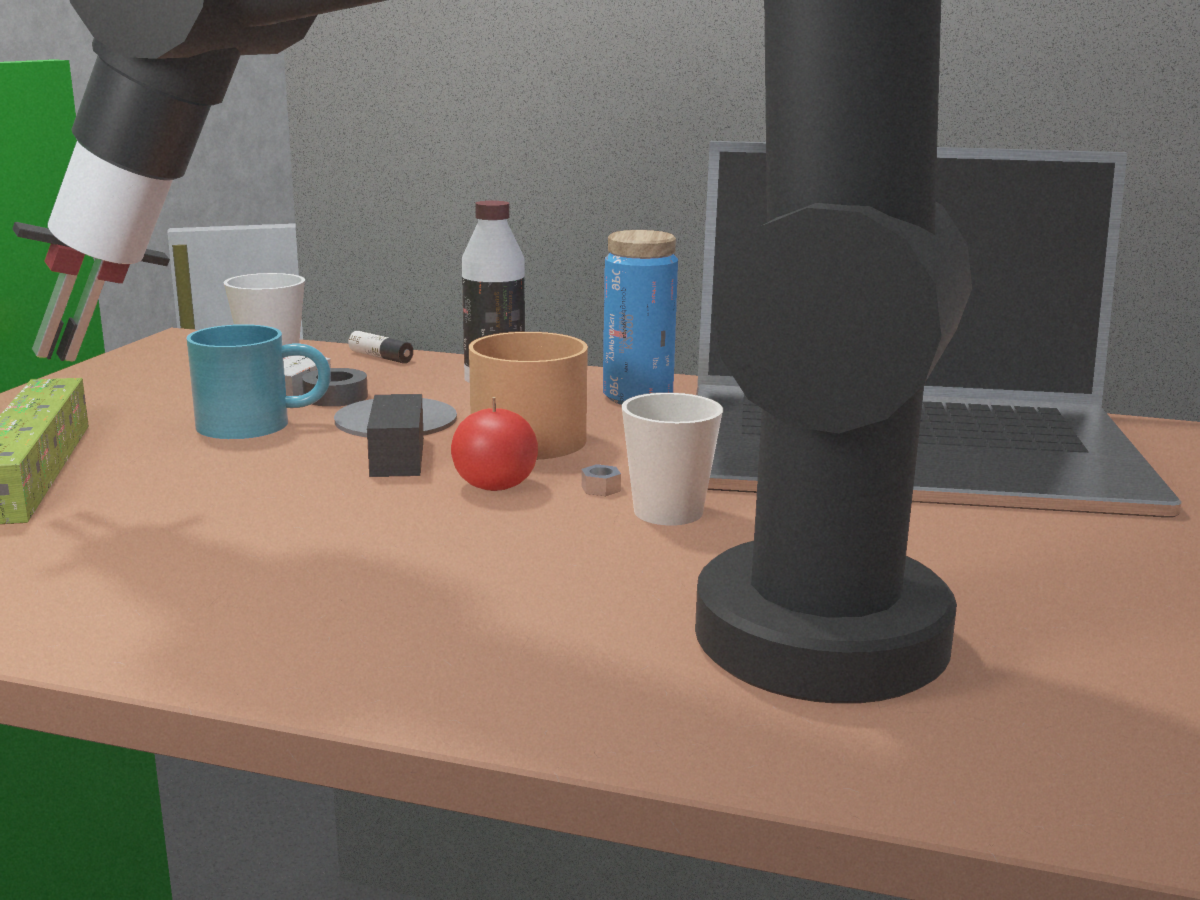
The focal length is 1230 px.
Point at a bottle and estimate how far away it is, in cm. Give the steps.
Location: (492, 278)
Edge pixels: (462, 292), (524, 292)
Size in pixels = 524 − 462 = 62 px
True size ≈ 5.5 cm
Distance from the camera = focal length × true size / size in pixels = 1230 × 5.5 / 62 = 109.1 cm
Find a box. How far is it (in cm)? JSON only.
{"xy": [38, 442], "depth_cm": 84.7}
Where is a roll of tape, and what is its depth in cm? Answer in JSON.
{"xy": [340, 387], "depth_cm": 105.6}
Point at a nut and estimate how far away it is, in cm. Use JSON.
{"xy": [601, 480], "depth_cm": 87.0}
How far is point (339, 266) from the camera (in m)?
1.562
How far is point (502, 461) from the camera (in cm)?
85.0
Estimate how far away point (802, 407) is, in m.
0.579
